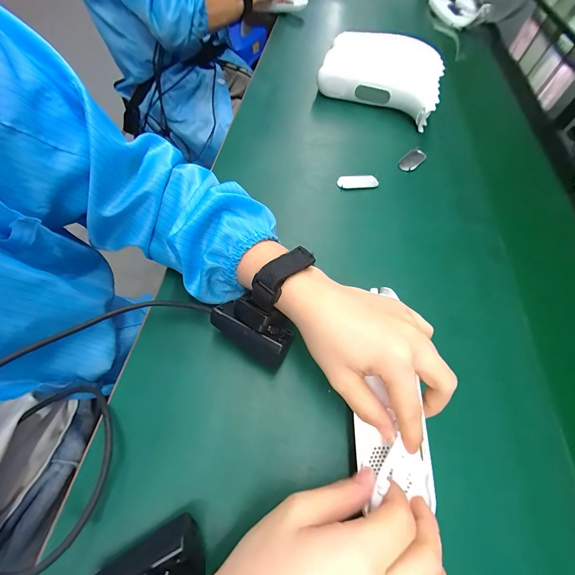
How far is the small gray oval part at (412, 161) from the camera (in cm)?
43.5
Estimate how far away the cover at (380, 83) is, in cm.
53.9
